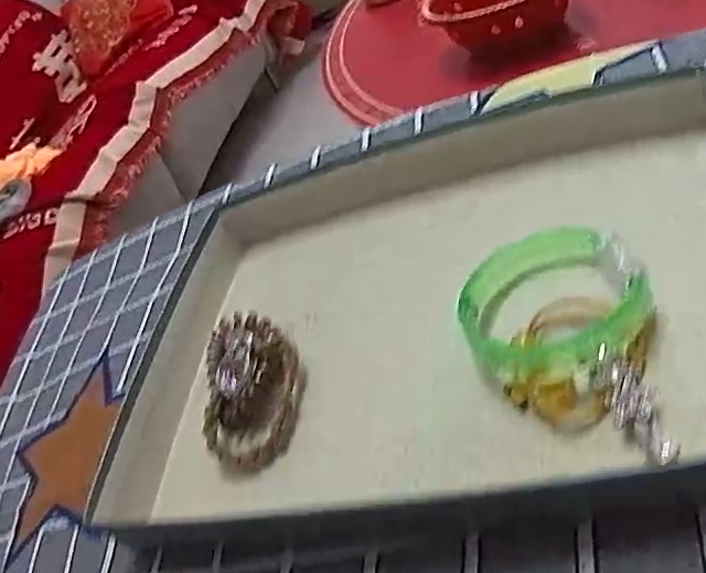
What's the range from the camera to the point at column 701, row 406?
Around 20.3 centimeters.
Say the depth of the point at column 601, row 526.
Around 19.4 centimeters.
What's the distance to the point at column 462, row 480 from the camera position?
Around 23.2 centimeters.
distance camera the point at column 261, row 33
Around 210.6 centimeters.
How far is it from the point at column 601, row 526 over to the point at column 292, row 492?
Around 13.0 centimeters.
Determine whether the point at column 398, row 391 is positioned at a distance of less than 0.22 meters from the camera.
Nope.
